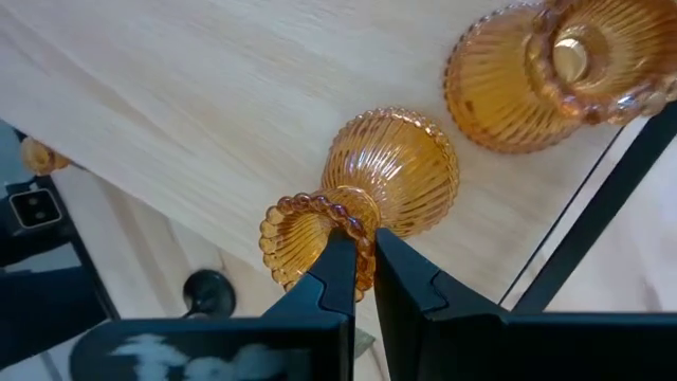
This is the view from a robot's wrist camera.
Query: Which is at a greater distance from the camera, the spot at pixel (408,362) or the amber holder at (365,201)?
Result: It would be the amber holder at (365,201).
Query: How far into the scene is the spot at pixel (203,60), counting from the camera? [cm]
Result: About 20.7cm.
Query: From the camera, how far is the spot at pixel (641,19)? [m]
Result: Somewhere near 0.085m.
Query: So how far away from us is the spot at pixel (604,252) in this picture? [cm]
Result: Looks like 30.9cm.
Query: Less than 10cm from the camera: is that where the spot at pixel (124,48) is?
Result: No
